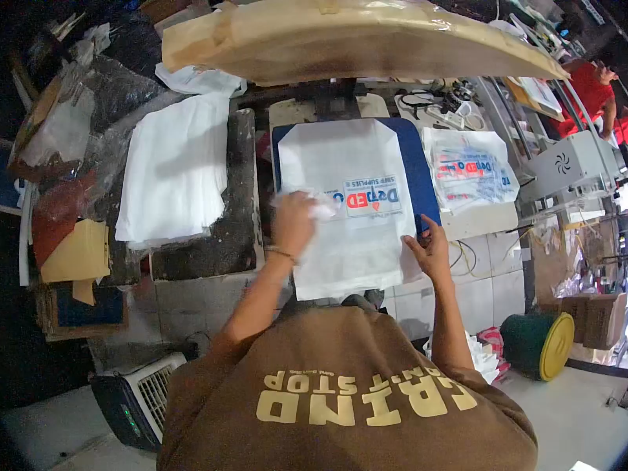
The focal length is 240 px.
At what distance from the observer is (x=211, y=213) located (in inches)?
21.90

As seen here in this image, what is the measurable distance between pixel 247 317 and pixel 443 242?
418mm

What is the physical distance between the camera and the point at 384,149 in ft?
1.775

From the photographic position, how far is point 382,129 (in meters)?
0.541

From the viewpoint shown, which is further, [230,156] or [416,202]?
[230,156]

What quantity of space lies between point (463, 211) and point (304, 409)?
0.706 m

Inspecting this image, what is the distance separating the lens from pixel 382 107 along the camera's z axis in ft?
2.309

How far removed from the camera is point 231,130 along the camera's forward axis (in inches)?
28.09

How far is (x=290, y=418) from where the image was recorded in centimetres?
18.7

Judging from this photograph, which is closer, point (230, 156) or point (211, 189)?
point (211, 189)

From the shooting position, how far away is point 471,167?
64.4 cm

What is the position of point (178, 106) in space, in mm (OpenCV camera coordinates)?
(-421, -397, 580)

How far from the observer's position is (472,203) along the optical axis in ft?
2.128

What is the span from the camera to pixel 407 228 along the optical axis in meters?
0.524

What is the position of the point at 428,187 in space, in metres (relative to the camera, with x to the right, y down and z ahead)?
(0.282, -0.118, 0.541)

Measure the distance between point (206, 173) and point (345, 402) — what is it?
569 mm

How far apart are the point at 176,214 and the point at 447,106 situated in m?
0.919

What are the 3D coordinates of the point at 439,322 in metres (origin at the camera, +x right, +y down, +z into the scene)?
(0.249, 0.173, 0.412)

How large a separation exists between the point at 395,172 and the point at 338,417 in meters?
0.508

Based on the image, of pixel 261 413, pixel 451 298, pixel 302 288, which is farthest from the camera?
pixel 302 288

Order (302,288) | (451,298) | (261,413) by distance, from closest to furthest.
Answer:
1. (261,413)
2. (451,298)
3. (302,288)

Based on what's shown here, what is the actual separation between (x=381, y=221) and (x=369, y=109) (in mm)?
418
